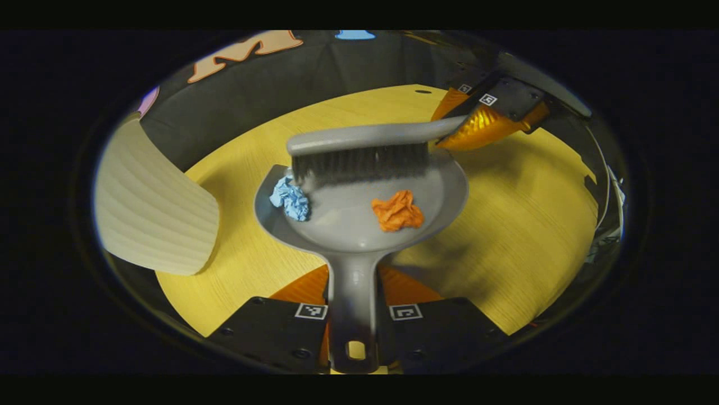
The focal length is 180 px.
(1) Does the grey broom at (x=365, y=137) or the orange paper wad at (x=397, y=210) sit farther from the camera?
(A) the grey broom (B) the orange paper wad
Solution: B
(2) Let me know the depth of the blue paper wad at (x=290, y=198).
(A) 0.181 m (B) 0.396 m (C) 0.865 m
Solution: A
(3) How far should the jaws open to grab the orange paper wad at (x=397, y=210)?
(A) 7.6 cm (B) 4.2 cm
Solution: B
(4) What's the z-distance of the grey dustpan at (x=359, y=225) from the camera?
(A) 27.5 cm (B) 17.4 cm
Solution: B
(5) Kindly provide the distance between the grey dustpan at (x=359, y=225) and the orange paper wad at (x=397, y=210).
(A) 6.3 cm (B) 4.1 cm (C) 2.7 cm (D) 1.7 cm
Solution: B
